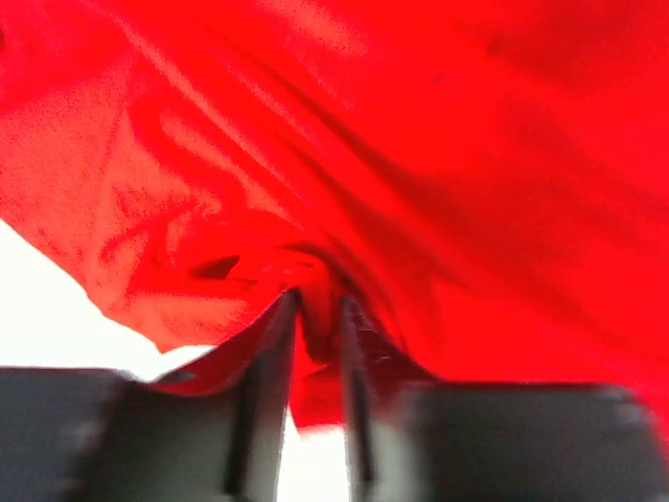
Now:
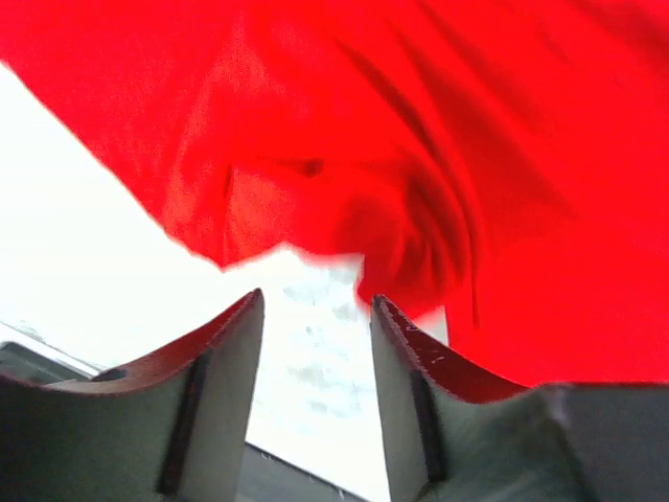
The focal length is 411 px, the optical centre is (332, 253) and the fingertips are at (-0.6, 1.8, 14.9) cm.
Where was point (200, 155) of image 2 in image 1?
[117, 250]
